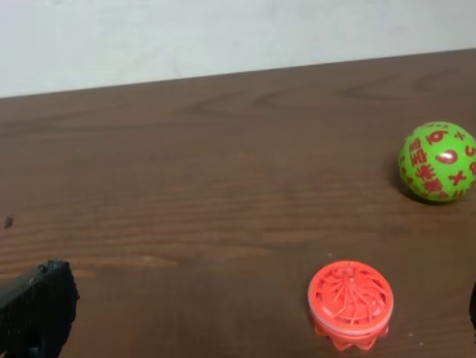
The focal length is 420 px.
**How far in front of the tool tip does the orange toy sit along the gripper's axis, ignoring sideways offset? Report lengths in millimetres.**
120

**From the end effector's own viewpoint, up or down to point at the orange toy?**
down

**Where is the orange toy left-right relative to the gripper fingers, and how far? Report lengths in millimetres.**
right 53

